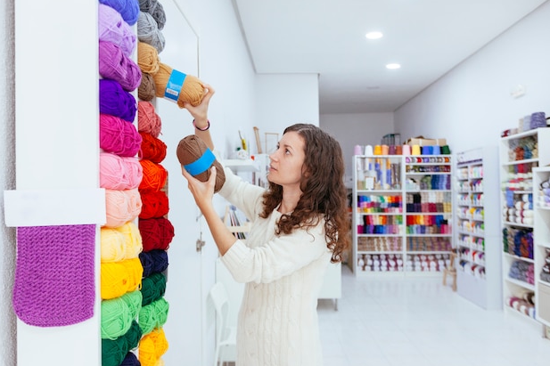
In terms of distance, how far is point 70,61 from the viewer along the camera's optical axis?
695 millimetres

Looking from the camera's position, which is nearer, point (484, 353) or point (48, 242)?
point (48, 242)

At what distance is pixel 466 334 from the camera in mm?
4100

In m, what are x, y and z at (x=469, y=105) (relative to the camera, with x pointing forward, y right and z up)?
(6.06, 2.74, 1.09)

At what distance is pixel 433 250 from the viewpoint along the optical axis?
720 cm

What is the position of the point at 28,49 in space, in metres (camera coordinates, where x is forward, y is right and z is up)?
(0.69, -0.39, 0.21)

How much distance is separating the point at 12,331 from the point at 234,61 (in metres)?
3.70

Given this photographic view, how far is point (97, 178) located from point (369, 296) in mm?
5464

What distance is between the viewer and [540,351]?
3.60 m

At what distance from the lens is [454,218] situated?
23.2 feet

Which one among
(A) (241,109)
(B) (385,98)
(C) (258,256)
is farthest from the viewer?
(B) (385,98)

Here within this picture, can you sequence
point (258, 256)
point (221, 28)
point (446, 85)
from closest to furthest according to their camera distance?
point (258, 256) → point (221, 28) → point (446, 85)

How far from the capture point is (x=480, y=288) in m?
5.12

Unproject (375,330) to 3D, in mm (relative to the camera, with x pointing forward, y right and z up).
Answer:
(4236, 995, -1462)

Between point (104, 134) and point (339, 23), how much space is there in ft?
14.4

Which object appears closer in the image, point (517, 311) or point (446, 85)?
point (517, 311)

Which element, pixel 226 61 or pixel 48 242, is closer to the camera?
pixel 48 242

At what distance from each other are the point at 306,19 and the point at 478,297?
384cm

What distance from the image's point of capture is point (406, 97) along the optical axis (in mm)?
8444

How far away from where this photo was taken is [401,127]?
9.26 m

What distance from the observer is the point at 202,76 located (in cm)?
248

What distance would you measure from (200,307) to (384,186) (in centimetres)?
565

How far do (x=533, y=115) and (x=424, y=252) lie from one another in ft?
11.5
